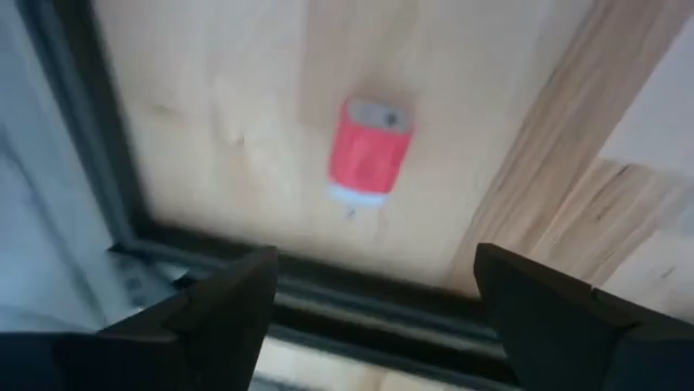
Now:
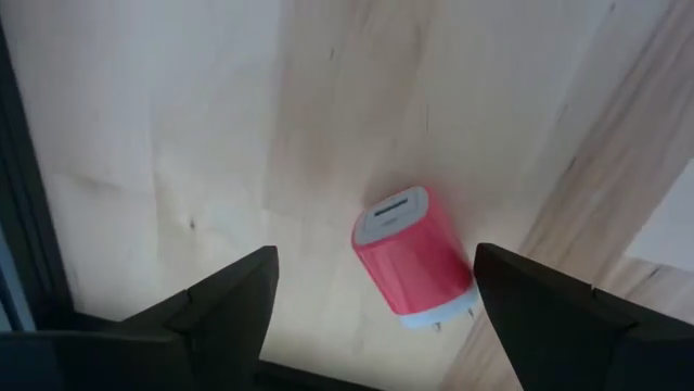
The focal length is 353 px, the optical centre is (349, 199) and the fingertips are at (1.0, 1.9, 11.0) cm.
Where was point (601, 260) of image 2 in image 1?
[578, 162]
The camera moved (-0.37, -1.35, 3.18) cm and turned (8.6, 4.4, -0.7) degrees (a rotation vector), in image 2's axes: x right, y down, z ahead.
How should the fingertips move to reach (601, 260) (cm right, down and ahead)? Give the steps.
Same point in image 1: (578, 162)
Lens distortion: small
Corrected for the turn = (578, 162) rotated by (-8.6, -4.4, 0.7) degrees = (541, 218)
Disparity in x = 541 − 601 = -60 px
Pixels from centre = 541 − 349 = 192 px
Depth = (focal length × move right − pixels from centre × move ahead) / disparity = (353 × (-0.37) − 192 × 3.18) / (-60) = (-130.61 − 610.56) / (-60) = -741.17 / (-60) = 12.4 cm
Right of the camera ≈ 9.0 cm
Down from the camera ≈ 2.2 cm
From the fingertips = (right, down, depth) − fingertips = (9.0, 2.2, 12.4) − (1.0, 1.9, 11.0) = (8.0, 0.3, 1.4) cm
Between the fingers? no
